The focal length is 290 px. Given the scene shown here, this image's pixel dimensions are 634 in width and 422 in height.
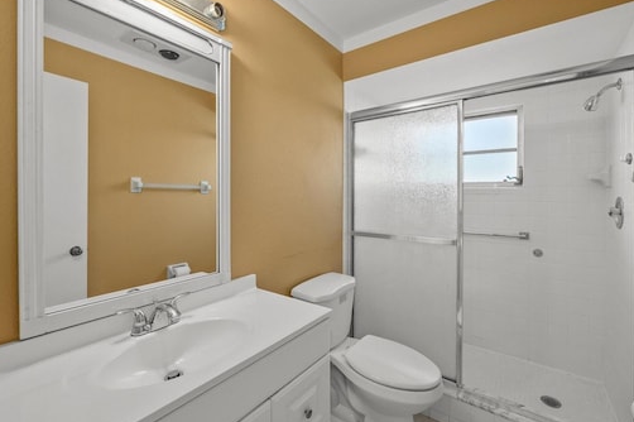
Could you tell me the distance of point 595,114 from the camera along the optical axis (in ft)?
5.94

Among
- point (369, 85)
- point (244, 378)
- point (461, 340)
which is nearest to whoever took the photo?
point (244, 378)

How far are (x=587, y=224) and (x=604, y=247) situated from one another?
17cm

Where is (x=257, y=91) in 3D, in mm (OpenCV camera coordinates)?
(-288, -589, 1448)

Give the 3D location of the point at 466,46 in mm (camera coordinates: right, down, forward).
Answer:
(820, -895, 1523)

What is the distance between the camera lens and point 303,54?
1.72 metres

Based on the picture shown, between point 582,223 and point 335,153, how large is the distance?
1.76 m

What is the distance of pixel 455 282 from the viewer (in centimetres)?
173

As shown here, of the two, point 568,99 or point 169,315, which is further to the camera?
point 568,99

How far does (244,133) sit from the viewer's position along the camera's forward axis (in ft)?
4.58

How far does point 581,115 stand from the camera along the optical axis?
1.86m

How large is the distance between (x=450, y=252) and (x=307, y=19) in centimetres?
165

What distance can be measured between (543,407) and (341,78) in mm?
2432

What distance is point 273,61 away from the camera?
153 centimetres

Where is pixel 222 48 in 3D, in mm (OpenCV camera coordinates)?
(-401, -704, 1280)

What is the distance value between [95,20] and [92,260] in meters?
0.77

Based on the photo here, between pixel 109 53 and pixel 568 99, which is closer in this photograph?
pixel 109 53

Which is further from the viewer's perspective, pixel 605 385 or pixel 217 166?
pixel 605 385

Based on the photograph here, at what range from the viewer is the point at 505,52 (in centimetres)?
150

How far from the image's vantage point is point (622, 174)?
1447 mm

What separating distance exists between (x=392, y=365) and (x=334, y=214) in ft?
3.26

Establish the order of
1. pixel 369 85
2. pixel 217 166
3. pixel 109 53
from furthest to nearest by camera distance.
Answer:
pixel 369 85 → pixel 217 166 → pixel 109 53

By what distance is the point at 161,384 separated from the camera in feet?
2.35
